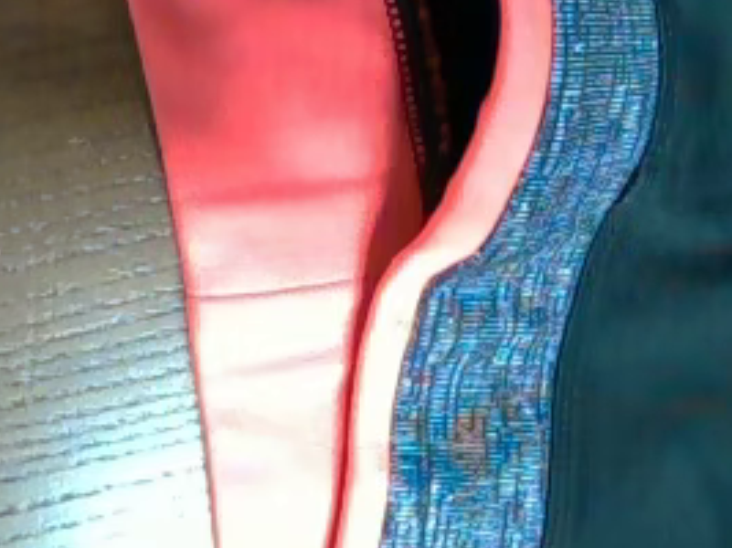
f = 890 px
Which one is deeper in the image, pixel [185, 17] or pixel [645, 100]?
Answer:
Pixel [645, 100]
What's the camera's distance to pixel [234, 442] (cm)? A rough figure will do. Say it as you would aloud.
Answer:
Seventeen centimetres
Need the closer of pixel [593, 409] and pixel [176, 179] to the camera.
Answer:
Pixel [176, 179]
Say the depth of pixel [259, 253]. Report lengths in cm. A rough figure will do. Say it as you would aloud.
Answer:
Sixteen centimetres
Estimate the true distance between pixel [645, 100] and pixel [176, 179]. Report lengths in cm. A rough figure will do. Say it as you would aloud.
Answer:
Nine centimetres
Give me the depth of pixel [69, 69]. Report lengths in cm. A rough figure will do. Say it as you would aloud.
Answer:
Fifteen centimetres
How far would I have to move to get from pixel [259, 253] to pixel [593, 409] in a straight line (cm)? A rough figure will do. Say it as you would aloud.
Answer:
Eight centimetres
